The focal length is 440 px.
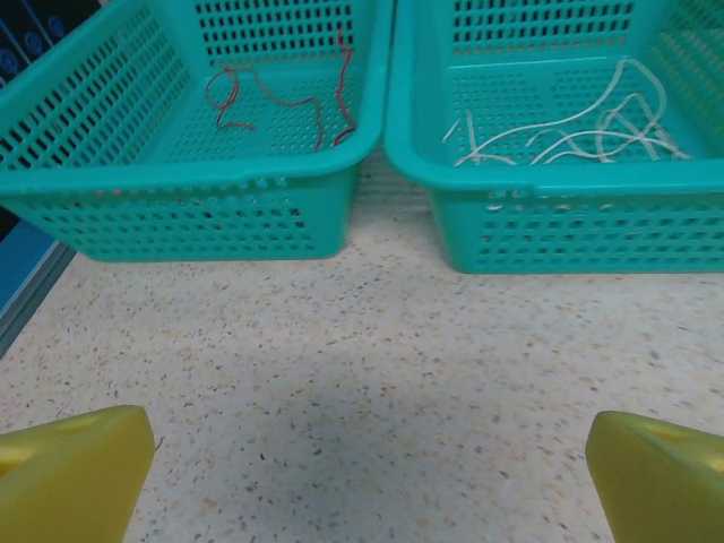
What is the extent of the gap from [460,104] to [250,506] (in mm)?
367

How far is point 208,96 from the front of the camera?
0.475m

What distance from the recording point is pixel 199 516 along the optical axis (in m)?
0.206

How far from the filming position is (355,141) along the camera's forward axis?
21.0 centimetres

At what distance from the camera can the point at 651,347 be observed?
237mm

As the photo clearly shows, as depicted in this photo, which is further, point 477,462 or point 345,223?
point 345,223

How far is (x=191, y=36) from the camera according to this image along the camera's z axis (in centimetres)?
47.4

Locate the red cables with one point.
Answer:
(307, 101)

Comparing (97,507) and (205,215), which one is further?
(205,215)

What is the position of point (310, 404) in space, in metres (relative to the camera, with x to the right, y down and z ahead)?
(-0.028, 0.072, 0.237)

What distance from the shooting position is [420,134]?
0.823 feet

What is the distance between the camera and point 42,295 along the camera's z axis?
321 mm

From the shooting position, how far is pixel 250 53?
1.595 ft

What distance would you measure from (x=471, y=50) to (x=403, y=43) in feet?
0.683

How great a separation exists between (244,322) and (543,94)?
34.1 centimetres

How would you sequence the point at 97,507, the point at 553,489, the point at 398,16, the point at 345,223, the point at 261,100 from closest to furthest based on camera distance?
the point at 97,507
the point at 553,489
the point at 345,223
the point at 398,16
the point at 261,100

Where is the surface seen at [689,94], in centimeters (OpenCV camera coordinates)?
(26.3, -14.2, 35.0)

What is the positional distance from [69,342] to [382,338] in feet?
0.668

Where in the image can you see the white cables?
(566, 137)
